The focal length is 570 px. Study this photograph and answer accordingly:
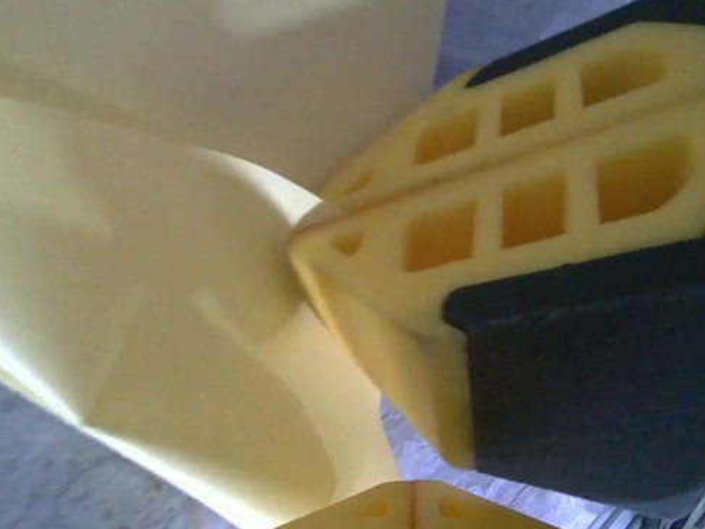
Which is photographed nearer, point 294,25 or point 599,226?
point 599,226

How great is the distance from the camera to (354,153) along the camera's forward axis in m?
0.097

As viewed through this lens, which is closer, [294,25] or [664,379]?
[664,379]

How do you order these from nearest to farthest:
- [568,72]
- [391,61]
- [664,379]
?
[664,379], [568,72], [391,61]

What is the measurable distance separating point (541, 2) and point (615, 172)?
0.243ft

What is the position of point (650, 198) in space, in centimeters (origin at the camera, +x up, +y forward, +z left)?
(0.7, 6.2, -3.3)

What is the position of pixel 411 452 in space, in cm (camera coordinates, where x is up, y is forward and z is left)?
(-4.4, 13.0, -1.4)

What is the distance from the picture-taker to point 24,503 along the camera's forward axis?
75 millimetres

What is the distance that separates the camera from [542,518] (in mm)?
199

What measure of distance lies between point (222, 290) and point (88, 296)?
0.058ft

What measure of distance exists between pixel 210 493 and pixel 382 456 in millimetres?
40

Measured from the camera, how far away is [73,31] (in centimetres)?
6.6

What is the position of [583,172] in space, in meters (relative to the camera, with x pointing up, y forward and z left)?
(0.010, 0.061, -0.025)

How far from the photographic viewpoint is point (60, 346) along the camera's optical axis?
0.068 metres

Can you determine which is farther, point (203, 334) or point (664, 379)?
point (203, 334)

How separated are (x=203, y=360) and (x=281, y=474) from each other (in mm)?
25

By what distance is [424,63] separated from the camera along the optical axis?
102mm

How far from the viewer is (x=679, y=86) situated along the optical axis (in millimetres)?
61

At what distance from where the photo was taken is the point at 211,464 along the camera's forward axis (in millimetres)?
84

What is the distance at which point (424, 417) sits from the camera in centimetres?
7.4

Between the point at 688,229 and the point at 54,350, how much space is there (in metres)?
0.068

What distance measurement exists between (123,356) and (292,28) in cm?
5.0

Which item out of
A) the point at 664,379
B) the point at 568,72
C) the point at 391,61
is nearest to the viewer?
the point at 664,379
